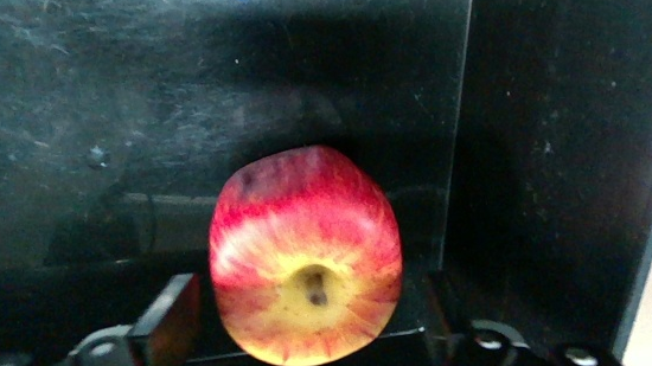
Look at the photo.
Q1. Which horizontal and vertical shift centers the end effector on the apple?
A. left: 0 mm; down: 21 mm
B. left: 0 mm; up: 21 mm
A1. B. left: 0 mm; up: 21 mm

